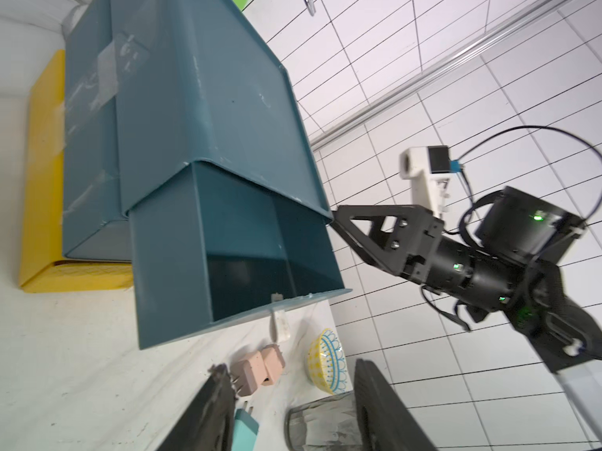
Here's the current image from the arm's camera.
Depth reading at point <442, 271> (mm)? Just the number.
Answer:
272
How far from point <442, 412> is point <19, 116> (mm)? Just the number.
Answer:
926
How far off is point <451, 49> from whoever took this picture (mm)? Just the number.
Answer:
733
